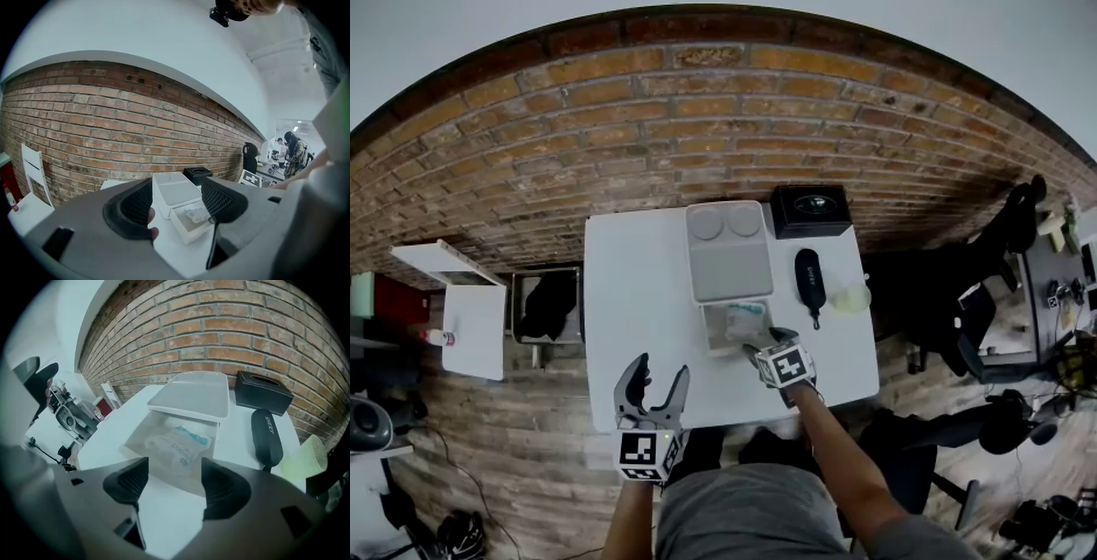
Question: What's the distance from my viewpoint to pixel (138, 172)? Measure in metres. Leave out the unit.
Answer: 0.466

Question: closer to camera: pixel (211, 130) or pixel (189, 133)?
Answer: pixel (189, 133)

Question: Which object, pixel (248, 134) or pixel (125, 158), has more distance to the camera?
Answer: pixel (248, 134)

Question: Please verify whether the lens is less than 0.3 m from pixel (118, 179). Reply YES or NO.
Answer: NO

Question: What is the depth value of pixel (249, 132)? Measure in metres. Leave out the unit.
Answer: 1.139

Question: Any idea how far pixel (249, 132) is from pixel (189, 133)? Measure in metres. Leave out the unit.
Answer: 1.278

